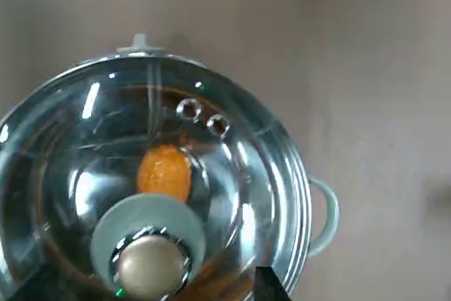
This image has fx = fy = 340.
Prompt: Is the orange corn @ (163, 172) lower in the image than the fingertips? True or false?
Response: false

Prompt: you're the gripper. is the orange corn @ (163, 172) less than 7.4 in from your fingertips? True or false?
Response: true

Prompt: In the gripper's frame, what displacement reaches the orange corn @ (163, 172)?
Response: left by 0.2 in; up by 1.0 in; forward by 5.1 in

